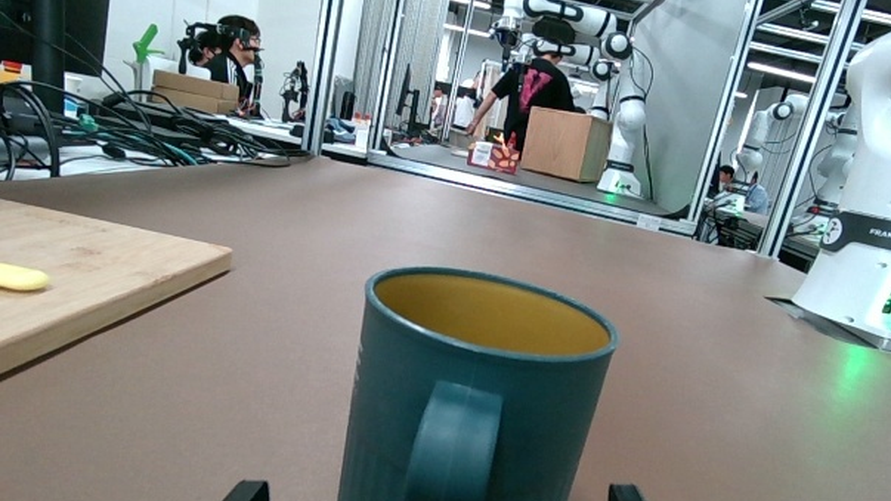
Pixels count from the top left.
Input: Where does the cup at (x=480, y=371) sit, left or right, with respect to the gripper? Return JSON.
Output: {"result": "right"}
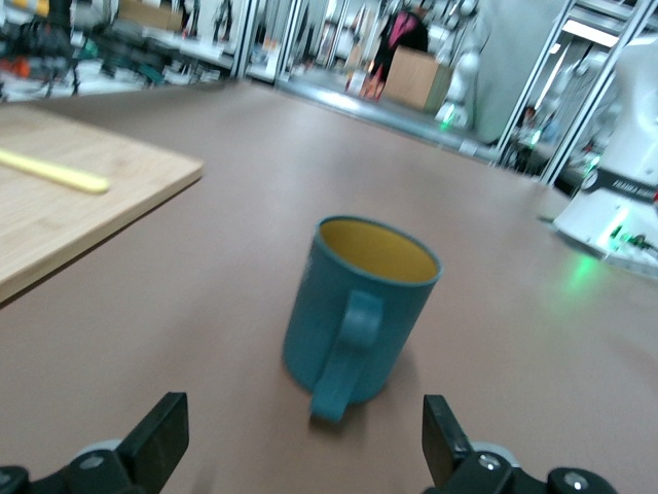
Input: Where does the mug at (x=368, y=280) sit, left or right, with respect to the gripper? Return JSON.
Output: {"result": "right"}
